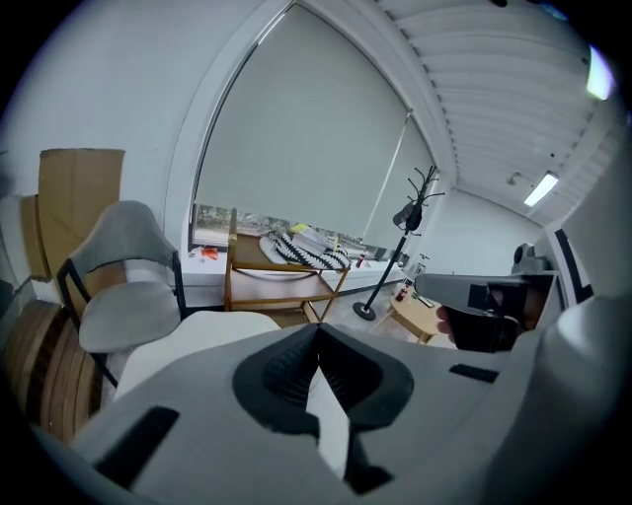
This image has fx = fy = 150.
### Nearer to camera: the spot at pixel column 379, row 253, or the spot at pixel column 358, row 201? Answer in a sentence.
The spot at pixel column 358, row 201 is closest.

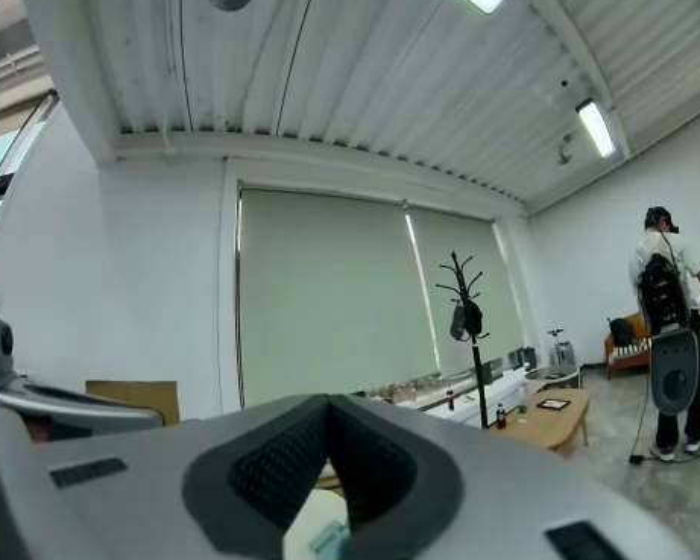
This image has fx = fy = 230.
### Nearer to camera: the spot at pixel column 248, row 161, or the spot at pixel column 515, row 284? Answer in a sentence.
The spot at pixel column 248, row 161 is closest.

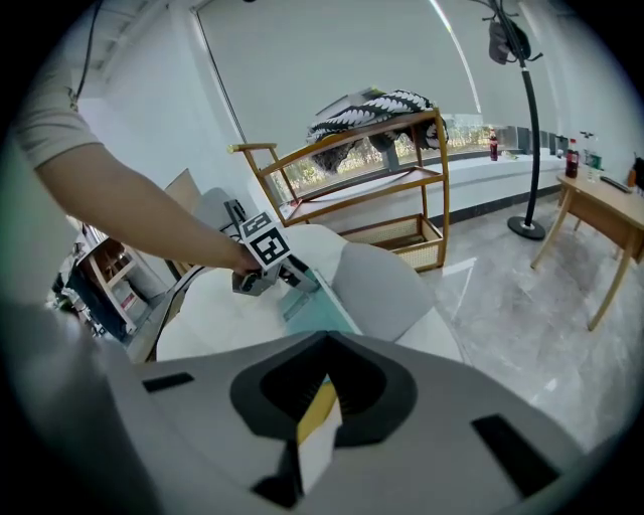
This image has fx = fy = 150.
### Nearer to camera: the spot at pixel column 289, row 268, or the spot at pixel column 361, row 240? Answer in a sentence.
The spot at pixel column 289, row 268 is closest.

